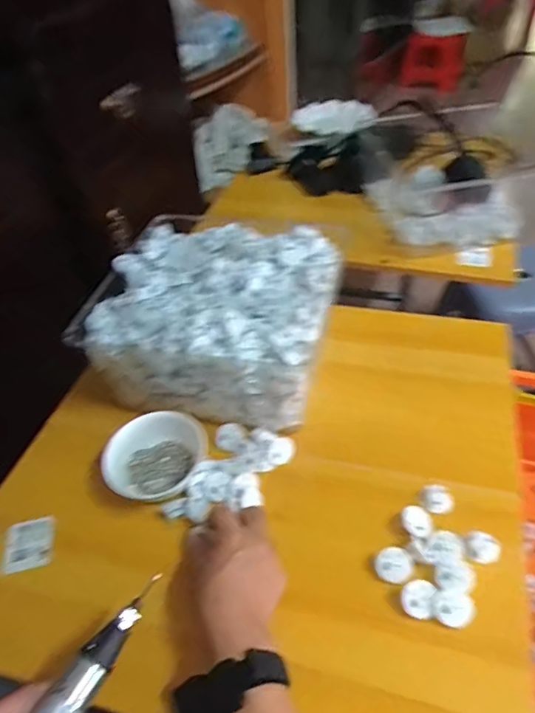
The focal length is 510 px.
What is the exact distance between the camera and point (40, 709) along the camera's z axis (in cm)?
37.4

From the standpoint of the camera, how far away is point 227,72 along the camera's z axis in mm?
1502

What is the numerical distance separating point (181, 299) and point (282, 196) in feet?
1.521

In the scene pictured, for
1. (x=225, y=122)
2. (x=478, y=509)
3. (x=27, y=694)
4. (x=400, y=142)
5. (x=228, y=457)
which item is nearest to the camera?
(x=27, y=694)

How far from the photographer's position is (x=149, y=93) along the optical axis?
0.854 m

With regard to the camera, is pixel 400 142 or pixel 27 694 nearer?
pixel 27 694

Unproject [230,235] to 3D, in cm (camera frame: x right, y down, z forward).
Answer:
(-5.2, -16.8, 71.7)

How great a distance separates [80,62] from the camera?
56.3 centimetres

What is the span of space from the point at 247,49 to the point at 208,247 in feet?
3.633

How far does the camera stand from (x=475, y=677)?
0.461 m

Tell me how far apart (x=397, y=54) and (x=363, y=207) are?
174.7 cm

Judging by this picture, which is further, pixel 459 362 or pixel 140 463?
pixel 459 362

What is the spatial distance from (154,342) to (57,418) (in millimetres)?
197

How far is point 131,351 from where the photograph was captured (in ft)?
1.965

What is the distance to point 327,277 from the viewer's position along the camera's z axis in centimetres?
65.8

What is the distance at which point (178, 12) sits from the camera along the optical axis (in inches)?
44.13

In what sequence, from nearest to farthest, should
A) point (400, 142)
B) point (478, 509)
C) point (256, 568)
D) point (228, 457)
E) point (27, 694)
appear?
1. point (27, 694)
2. point (256, 568)
3. point (478, 509)
4. point (228, 457)
5. point (400, 142)

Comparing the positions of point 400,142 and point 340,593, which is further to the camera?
point 400,142

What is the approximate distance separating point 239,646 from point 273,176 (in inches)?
35.18

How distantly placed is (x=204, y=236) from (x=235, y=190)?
0.343 metres

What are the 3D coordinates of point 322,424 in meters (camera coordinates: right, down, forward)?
(0.068, 0.084, 0.631)

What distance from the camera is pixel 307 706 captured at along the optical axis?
0.442 meters

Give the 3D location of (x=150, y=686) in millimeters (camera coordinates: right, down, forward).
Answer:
(-108, 303, 473)
